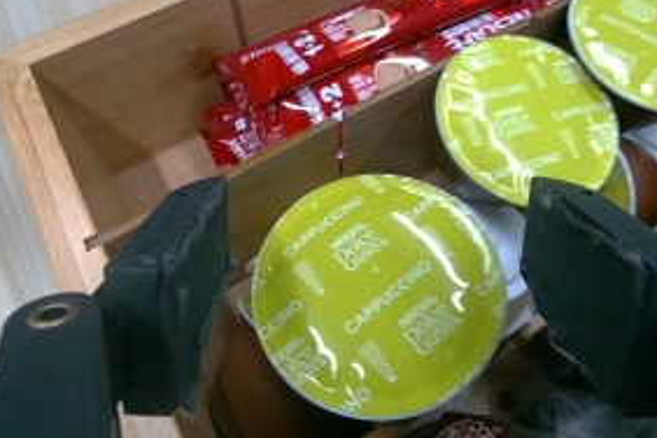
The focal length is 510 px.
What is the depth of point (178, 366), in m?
0.072
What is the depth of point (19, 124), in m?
0.140
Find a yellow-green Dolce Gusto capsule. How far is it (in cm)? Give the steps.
Location: (378, 299)
Edges: (378, 175), (378, 418)
Apparent size = 418 − 175 = 243 px
Actual size ≈ 5.2 cm
Depth = focal length × actual size / apparent size = 510 × 5.2 / 243 = 10.9 cm
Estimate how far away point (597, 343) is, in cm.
7.4
